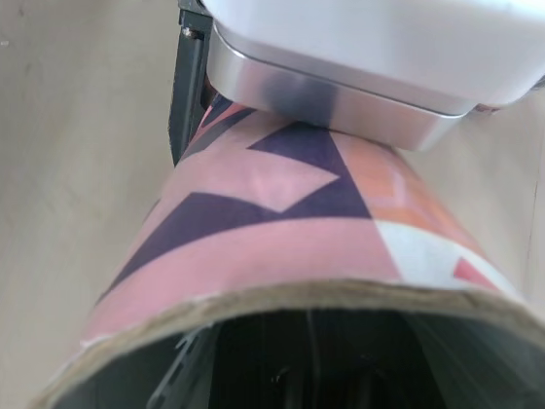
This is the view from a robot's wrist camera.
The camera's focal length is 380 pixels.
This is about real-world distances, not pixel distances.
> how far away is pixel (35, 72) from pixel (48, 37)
About 0.6 inches
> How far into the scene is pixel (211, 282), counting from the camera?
About 1.6 inches
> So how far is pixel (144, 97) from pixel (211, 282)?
About 5.6 inches
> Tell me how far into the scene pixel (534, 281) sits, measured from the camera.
About 8.5 inches
